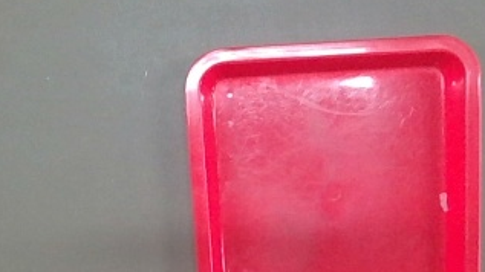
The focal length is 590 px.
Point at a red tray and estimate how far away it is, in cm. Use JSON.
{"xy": [335, 153], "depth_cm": 56.4}
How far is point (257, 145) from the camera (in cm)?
56.5
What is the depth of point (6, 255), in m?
0.588
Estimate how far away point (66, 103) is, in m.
0.562
